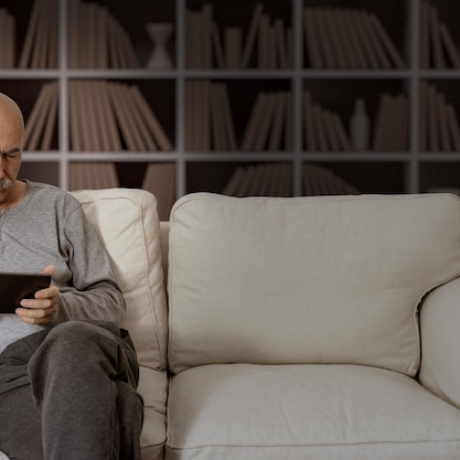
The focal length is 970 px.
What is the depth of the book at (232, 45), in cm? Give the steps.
Opposite edges: (233, 27), (233, 68)
True span ≈ 18.4 cm
Span in the image = 68 - 27 = 41 px
Depth = focal length · true span / span in the image = 970 · 18.4 / 41 = 435.3 cm
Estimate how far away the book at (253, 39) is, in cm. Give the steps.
Opposite edges: (260, 3), (243, 67)
True span ≈ 29.7 cm
Span in the image = √((260 - 243)² + (67 - 3)²) = 66 px
Depth = focal length · true span / span in the image = 970 · 29.7 / 66 = 436.5 cm
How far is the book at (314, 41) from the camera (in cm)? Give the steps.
Opposite edges: (306, 8), (317, 68)
True span ≈ 27.1 cm
Span in the image = √((317 - 306)² + (68 - 8)²) = 61 px
Depth = focal length · true span / span in the image = 970 · 27.1 / 61 = 430.9 cm
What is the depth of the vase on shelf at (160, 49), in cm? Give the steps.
Opposite edges: (159, 22), (159, 70)
True span ≈ 21.5 cm
Span in the image = 70 - 22 = 48 px
Depth = focal length · true span / span in the image = 970 · 21.5 / 48 = 434.5 cm
